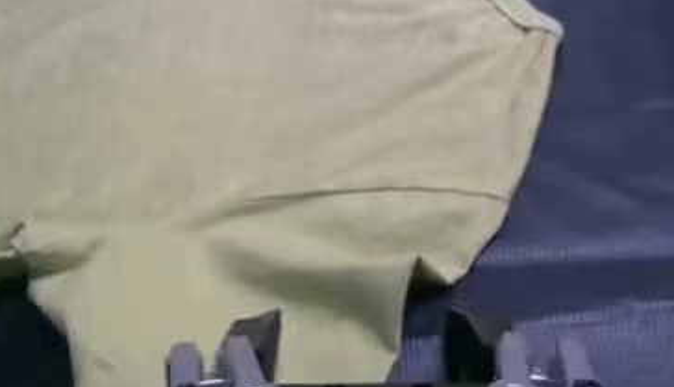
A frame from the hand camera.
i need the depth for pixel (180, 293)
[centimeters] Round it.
27 cm

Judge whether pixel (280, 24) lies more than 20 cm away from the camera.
Yep

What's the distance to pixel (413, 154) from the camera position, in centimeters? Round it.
31 cm

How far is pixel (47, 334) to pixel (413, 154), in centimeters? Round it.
19 cm

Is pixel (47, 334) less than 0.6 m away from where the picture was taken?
Yep

